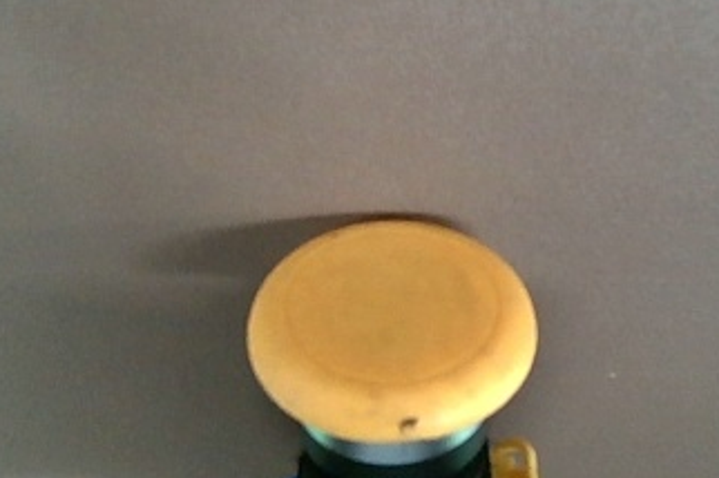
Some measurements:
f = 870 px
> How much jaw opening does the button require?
38 millimetres
